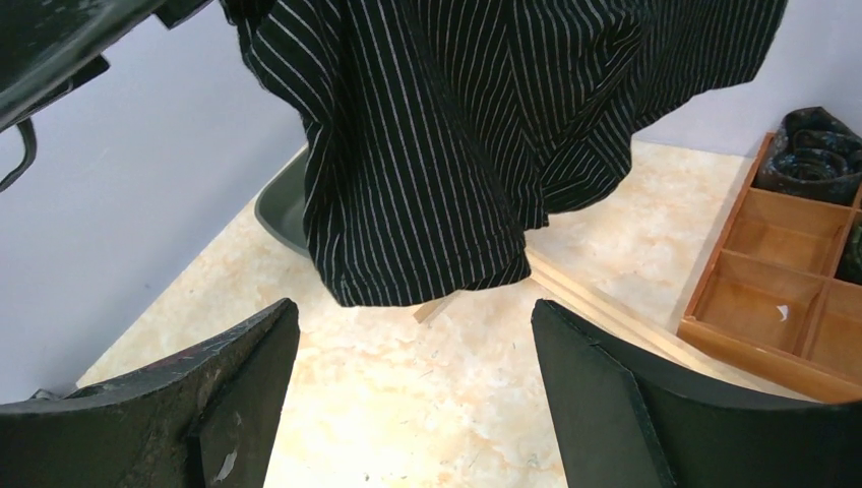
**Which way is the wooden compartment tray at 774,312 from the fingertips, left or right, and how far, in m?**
right 0.329

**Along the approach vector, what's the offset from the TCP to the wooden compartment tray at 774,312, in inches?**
5.4

